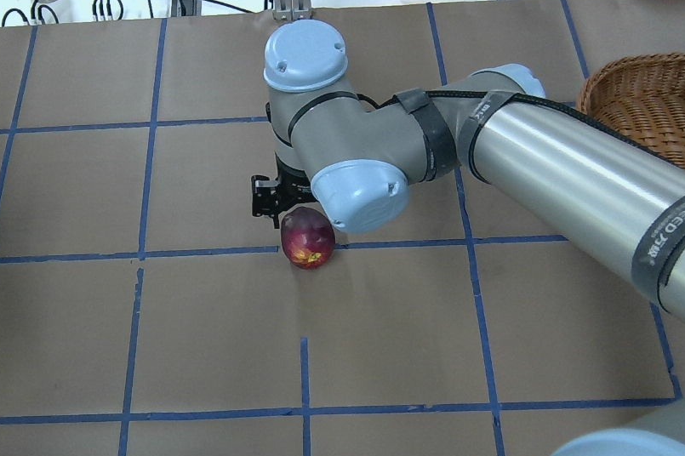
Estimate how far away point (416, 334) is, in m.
0.824
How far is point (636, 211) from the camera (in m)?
0.353
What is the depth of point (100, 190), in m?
0.946
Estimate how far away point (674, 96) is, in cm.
94.0
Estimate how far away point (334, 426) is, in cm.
77.4
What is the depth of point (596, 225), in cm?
37.9
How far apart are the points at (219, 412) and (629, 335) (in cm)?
56.1
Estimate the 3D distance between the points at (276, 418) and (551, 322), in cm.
39.8
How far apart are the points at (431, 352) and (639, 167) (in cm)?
47.5
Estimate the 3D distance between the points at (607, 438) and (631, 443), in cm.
1.1
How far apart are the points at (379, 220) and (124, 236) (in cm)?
49.8
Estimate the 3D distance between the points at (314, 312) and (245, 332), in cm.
10.1
